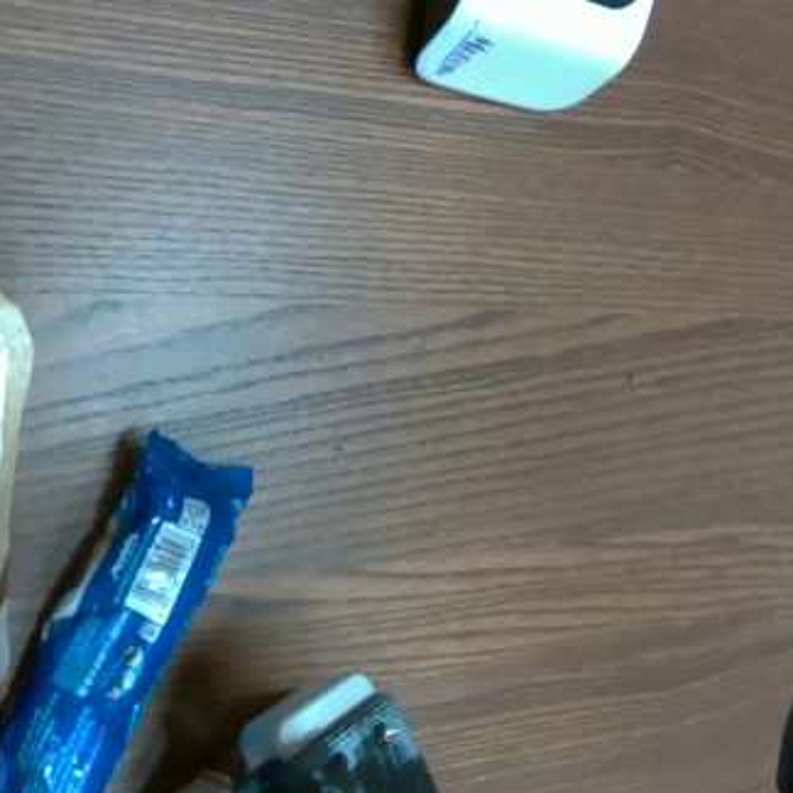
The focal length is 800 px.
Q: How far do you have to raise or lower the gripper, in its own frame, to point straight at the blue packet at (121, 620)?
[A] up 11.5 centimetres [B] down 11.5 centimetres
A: B
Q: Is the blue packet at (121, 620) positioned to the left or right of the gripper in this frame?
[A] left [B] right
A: A
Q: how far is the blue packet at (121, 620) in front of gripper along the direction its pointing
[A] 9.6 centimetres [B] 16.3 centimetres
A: B
